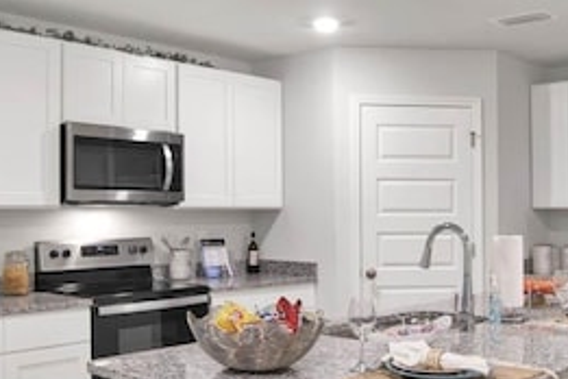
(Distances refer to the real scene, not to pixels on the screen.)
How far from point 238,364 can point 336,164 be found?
2.89 meters

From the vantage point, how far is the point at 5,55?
3.79 m

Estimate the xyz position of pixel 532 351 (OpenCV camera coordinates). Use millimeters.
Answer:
(736, 480, 2170)

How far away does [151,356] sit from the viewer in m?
2.28

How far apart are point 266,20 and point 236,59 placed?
106 centimetres

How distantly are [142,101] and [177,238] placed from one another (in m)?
0.96

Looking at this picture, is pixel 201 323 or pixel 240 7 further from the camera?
pixel 240 7

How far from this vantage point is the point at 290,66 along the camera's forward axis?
199 inches

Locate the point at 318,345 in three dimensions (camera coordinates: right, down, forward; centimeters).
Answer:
(12, 50, 239)

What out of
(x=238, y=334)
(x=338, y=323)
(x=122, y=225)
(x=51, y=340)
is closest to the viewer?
(x=238, y=334)

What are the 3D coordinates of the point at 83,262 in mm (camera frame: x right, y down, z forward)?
(-1104, 412, 4305)

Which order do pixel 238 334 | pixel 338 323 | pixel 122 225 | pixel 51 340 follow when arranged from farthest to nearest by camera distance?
pixel 122 225 → pixel 51 340 → pixel 338 323 → pixel 238 334

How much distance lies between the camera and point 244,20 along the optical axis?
417cm

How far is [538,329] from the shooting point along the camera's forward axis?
2.53m

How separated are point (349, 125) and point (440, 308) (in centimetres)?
187

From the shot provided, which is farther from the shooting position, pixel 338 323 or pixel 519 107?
pixel 519 107

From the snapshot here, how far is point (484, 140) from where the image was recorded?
485 centimetres

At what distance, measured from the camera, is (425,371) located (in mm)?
1850

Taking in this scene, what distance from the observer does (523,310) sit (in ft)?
9.38

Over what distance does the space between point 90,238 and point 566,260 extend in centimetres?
311

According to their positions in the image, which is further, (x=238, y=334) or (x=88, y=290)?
(x=88, y=290)

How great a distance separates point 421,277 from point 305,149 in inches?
43.8

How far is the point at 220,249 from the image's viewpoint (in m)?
4.83
